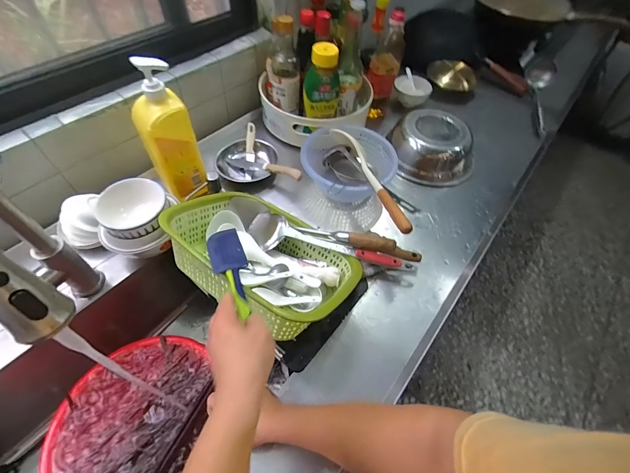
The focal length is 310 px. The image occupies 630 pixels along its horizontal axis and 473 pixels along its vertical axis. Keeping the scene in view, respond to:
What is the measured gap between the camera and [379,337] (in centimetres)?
53.8

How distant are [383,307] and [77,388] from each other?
1.881ft

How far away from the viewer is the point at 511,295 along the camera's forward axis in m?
1.409

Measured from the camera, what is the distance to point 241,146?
75.1 centimetres

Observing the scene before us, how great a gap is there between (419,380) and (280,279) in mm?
944

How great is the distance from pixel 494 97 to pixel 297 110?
0.697 meters

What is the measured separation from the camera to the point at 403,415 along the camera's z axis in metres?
0.323

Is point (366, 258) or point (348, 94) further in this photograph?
point (348, 94)

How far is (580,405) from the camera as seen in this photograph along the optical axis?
1.156 metres

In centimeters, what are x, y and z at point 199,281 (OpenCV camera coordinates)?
(-19.6, 7.6, 52.6)

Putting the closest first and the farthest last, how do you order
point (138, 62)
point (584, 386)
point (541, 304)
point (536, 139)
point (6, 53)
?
point (138, 62), point (6, 53), point (536, 139), point (584, 386), point (541, 304)

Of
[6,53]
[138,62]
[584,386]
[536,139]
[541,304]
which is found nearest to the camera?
[138,62]

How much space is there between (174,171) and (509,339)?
1416mm

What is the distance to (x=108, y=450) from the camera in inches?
20.10

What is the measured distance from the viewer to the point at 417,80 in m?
0.966

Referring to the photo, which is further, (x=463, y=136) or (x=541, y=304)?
(x=541, y=304)

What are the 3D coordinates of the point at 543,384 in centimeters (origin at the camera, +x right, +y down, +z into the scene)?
(87.0, 56.3, 117.5)

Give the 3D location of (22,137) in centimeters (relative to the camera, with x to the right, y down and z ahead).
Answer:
(-50.6, -17.1, 53.4)

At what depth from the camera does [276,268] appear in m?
0.577

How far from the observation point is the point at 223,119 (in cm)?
84.5

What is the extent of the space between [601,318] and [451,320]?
2.017ft

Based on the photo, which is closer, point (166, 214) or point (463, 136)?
point (166, 214)

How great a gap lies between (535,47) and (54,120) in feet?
5.502
